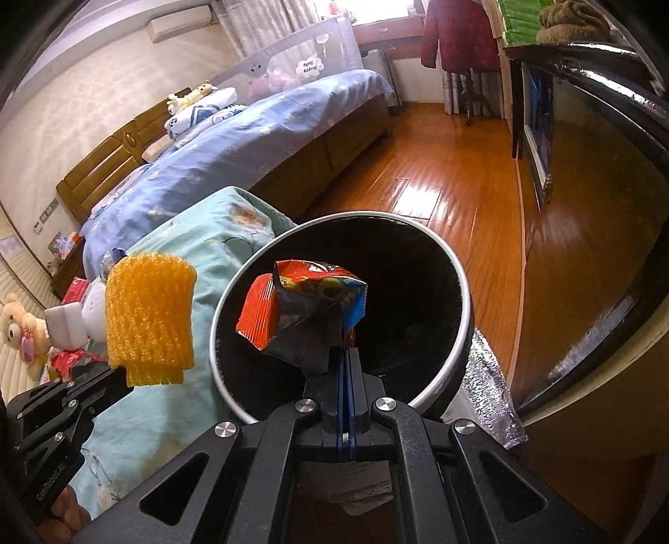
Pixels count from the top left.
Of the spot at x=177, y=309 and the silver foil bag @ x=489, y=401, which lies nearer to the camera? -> the spot at x=177, y=309
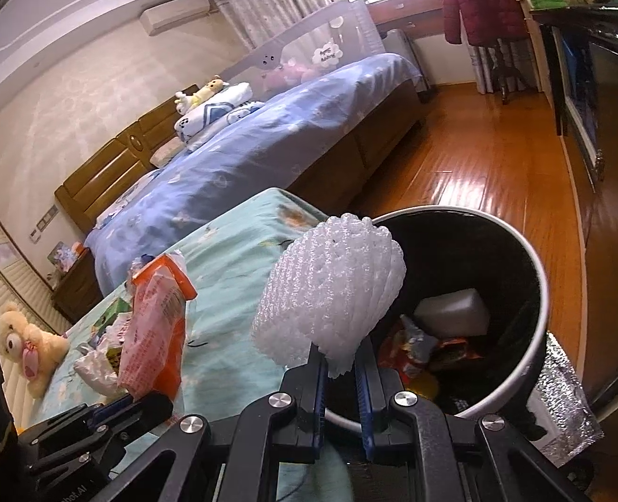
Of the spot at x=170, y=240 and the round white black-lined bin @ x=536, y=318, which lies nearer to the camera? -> the round white black-lined bin @ x=536, y=318
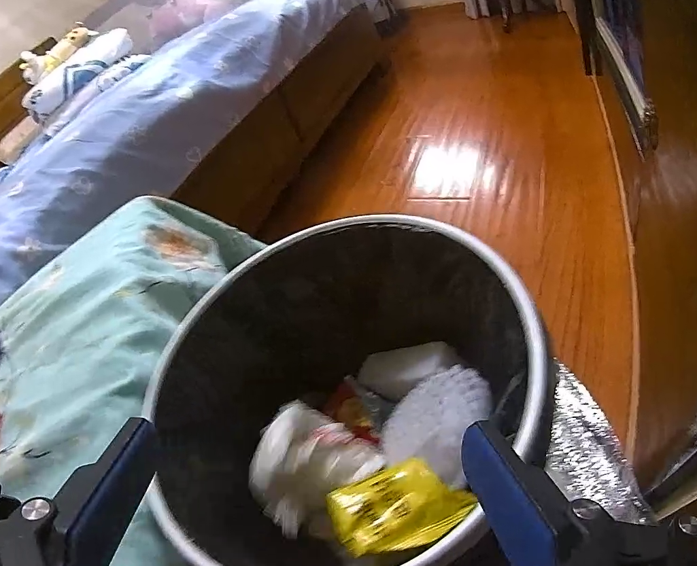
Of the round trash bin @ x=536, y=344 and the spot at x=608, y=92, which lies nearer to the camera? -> the round trash bin @ x=536, y=344
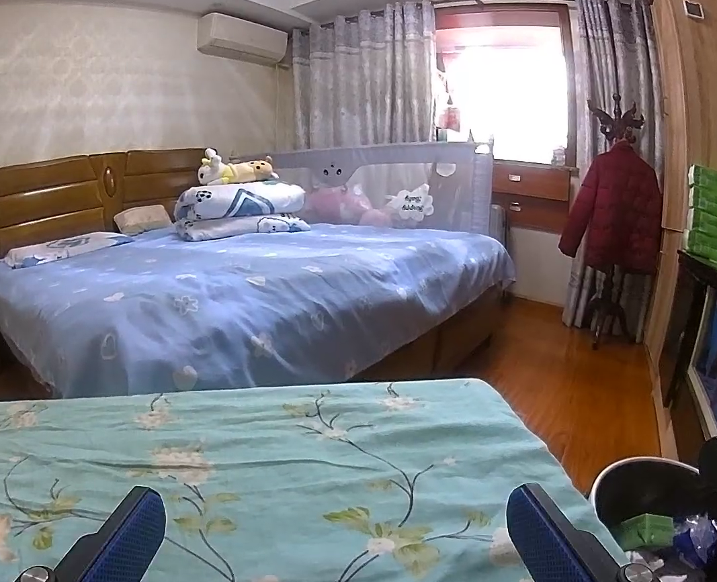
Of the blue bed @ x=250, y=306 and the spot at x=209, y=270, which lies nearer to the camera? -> the blue bed @ x=250, y=306
